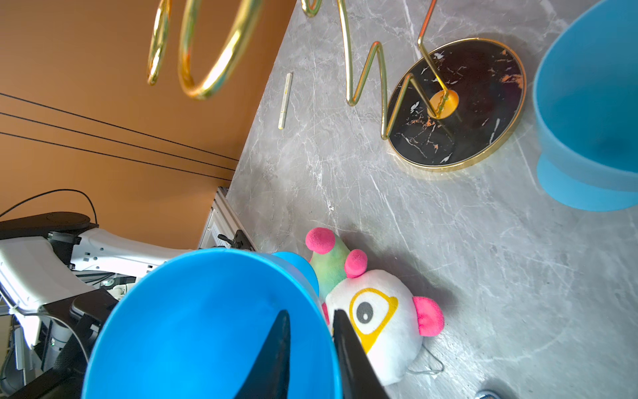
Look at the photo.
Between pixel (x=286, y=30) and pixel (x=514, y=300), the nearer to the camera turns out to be pixel (x=514, y=300).
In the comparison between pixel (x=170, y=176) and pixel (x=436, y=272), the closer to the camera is pixel (x=436, y=272).
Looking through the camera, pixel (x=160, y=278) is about 85 mm away.
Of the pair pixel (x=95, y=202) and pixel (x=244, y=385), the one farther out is pixel (x=95, y=202).
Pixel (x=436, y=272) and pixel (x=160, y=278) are 296 mm apart.
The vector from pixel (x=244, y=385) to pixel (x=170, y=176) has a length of 731 mm.
